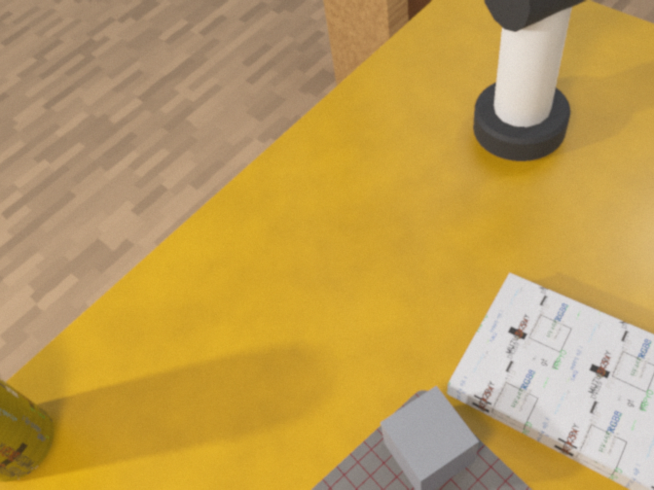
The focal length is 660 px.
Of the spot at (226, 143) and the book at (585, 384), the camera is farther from the spot at (226, 143).
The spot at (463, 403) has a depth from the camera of 57.3 cm.
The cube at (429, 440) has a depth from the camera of 50.5 cm.
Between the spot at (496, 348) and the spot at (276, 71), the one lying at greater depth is the spot at (276, 71).
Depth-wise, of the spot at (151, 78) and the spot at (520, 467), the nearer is the spot at (520, 467).
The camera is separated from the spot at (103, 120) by 216.2 cm.
